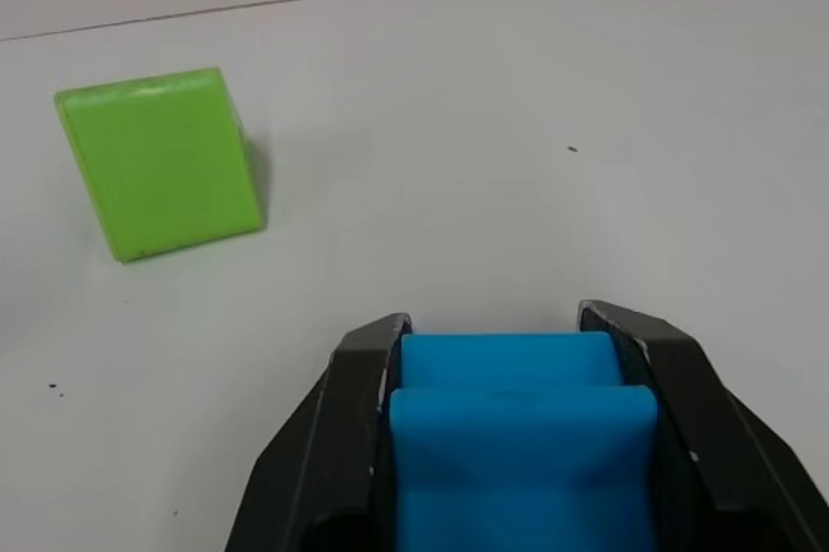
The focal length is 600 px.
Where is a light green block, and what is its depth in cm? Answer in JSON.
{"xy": [157, 160], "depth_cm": 12.4}
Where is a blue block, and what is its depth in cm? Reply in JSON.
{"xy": [522, 463], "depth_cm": 6.8}
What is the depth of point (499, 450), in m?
0.067
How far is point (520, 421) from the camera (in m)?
0.066
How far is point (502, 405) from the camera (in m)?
0.067
